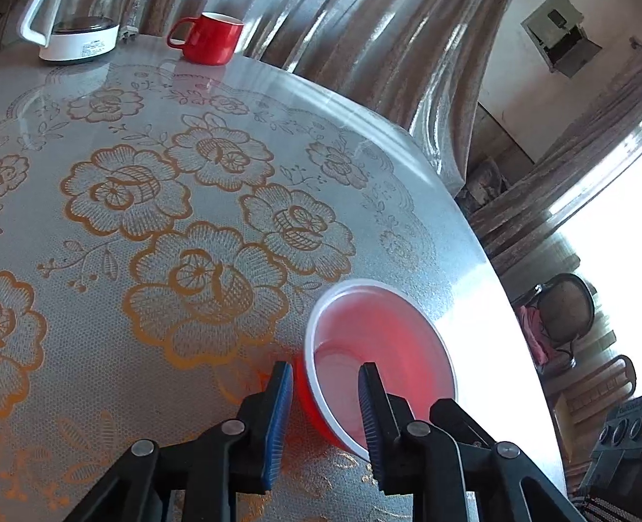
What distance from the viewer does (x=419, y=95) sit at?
1371mm

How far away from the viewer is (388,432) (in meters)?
0.074

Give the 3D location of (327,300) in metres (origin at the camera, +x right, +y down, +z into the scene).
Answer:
(0.003, 0.020, 0.153)

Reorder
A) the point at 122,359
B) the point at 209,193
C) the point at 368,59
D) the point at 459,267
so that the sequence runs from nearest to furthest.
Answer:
the point at 122,359 → the point at 209,193 → the point at 459,267 → the point at 368,59

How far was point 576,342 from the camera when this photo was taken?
53.74 inches

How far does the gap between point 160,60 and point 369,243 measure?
0.430m

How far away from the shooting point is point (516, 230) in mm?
1928

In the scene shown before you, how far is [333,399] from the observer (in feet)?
0.592

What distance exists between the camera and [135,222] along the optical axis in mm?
183

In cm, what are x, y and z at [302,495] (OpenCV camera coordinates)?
(-1.1, 13.1, 13.2)

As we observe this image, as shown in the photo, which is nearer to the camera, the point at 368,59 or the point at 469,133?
the point at 368,59

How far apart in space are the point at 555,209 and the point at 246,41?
2274mm

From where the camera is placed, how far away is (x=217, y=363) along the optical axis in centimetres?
16.0

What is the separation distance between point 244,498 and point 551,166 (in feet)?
8.232

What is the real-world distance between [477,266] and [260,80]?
48.1 centimetres

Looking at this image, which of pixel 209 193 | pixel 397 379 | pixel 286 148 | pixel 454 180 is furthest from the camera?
pixel 454 180

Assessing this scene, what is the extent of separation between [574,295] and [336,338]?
2.040 m

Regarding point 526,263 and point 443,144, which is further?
point 526,263

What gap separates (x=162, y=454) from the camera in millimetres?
62

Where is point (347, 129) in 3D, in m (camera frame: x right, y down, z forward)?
(0.044, -0.230, 0.486)

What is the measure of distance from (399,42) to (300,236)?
5.050 ft

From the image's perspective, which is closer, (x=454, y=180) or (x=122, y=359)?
(x=122, y=359)

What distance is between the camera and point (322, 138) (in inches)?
16.12
